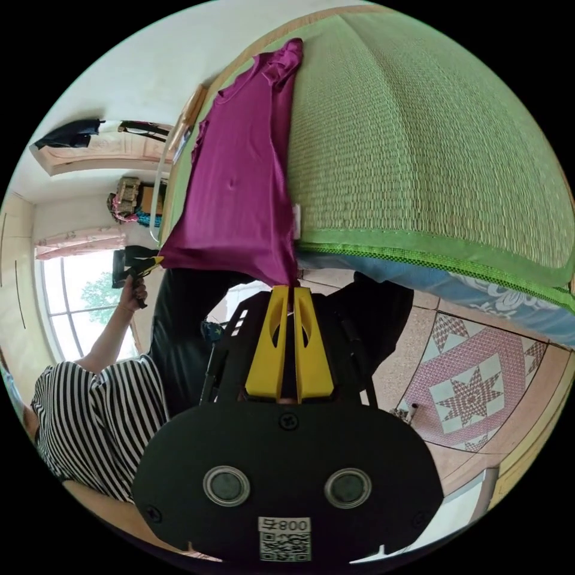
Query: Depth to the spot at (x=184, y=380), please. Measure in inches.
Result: 11.2 inches
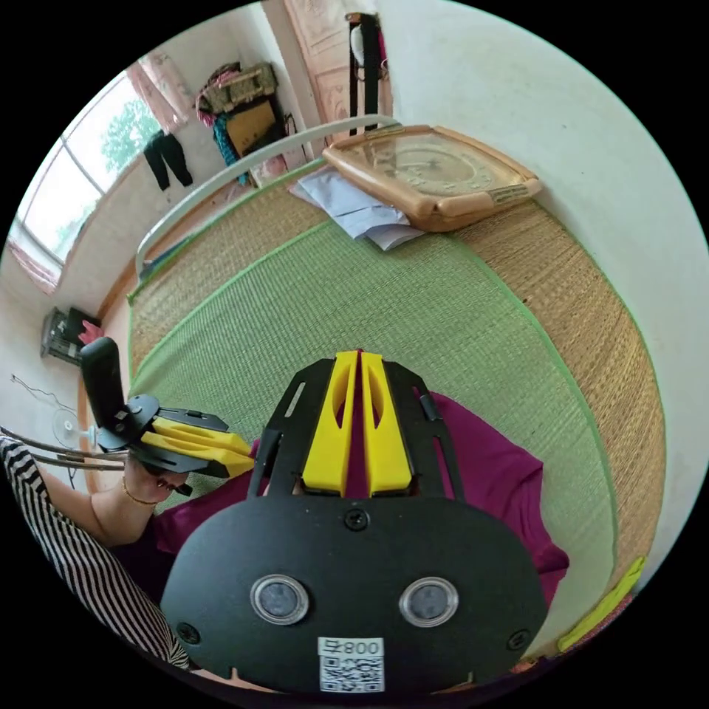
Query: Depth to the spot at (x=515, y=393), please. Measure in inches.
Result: 7.7 inches
